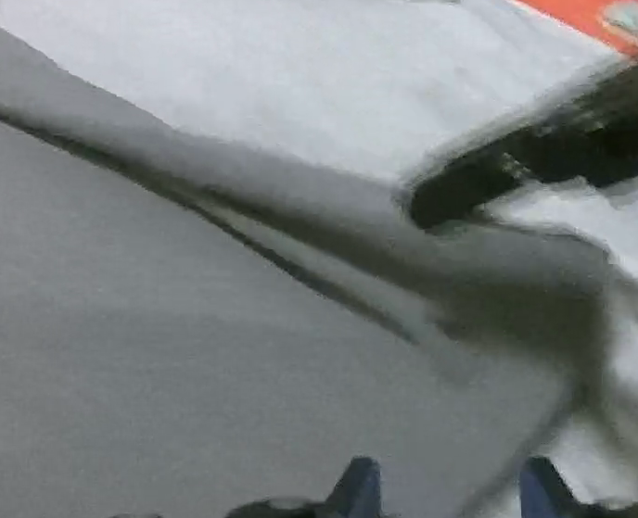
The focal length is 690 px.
### Is point <114, 289> less than 350 mm out from the lens?
Yep.

### Is point <8, 293> less than 440 mm out from the lens?
Yep.

### Is point <514, 27> less than 1000 mm out from the lens?
Yep.

### Is point <404, 465> less than 300 mm out from the lens?
Yep.

### Is point <255, 299> less than 500 mm out from the lens?
Yep.

### Is point <243, 294> less than 540 mm out from the lens?
Yep.

### Work out how far point <407, 279> is from the camera's viewpoint. Reply in plain English.
Point <407, 279> lies at roughly 225 mm from the camera.

